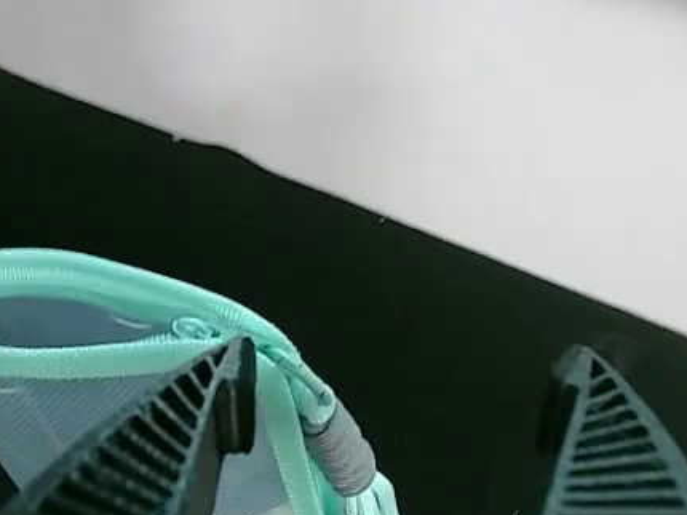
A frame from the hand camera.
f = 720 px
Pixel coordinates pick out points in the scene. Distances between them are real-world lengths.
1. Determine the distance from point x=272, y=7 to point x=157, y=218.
Roughly 178 mm.
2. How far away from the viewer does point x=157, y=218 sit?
Roughly 537 mm.
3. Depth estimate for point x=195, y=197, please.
Roughly 553 mm.
